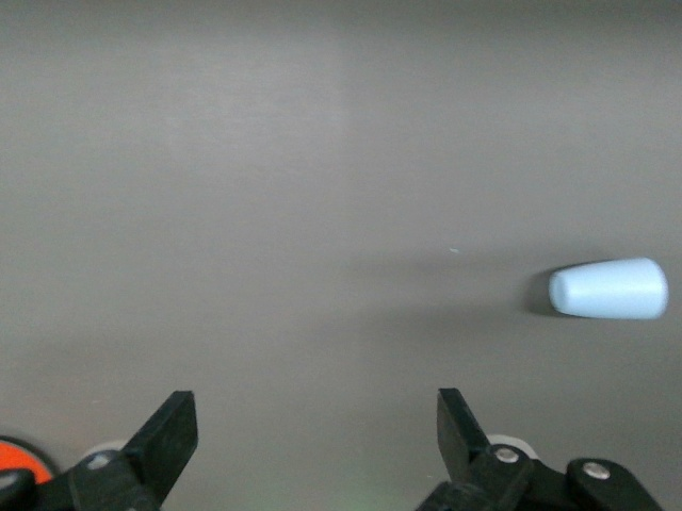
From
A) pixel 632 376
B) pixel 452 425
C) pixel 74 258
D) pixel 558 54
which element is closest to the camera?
pixel 452 425

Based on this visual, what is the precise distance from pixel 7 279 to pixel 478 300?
0.635 meters

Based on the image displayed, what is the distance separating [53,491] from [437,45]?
53.1 centimetres

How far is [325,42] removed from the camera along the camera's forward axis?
0.488 metres

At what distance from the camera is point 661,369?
0.587 meters

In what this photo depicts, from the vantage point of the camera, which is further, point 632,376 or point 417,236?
point 632,376

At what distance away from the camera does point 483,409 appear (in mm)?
598

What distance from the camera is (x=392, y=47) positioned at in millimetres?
490

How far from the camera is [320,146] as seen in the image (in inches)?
20.25

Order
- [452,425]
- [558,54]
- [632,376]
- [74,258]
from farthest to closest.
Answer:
[632,376] → [74,258] → [558,54] → [452,425]

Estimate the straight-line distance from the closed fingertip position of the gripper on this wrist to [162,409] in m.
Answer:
0.059

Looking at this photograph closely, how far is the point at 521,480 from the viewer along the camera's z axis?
97 millimetres

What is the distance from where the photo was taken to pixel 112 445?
60.4 centimetres

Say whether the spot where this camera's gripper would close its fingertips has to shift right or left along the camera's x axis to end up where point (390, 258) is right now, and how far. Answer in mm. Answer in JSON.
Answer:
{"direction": "right", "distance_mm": 71}

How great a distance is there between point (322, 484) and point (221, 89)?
0.575 metres

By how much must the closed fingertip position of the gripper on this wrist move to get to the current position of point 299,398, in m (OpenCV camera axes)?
(-0.053, 0.137, 0.428)

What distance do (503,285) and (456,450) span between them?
18.45 inches

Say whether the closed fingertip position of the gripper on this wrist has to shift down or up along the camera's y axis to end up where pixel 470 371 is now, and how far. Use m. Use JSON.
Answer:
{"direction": "down", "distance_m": 0.095}

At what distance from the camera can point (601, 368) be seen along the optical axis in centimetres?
58.6

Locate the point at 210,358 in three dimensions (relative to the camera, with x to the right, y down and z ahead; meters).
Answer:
(-0.187, 0.138, 0.577)

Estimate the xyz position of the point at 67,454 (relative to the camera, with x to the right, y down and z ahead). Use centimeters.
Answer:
(-41.2, 28.9, 61.0)

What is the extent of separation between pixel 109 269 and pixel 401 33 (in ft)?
1.568

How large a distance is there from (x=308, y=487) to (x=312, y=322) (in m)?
0.268

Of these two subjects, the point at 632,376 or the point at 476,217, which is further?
the point at 632,376

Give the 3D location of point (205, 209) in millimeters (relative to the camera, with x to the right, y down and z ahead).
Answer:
(-179, -66, 530)

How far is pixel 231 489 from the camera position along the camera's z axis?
24.63 inches

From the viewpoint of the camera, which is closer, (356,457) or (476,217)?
(476,217)
